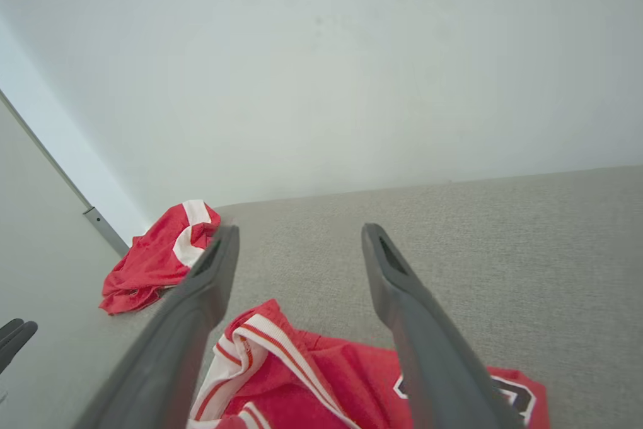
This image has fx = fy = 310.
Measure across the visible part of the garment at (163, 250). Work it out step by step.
Actual size ≈ 22.8 cm
Edges: (117, 313), (201, 201)
Size in the image = √((201 - 117)² + (313 - 201)²) = 140 px
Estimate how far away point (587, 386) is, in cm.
16.5
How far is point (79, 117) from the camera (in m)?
1.006
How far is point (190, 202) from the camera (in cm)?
55.7
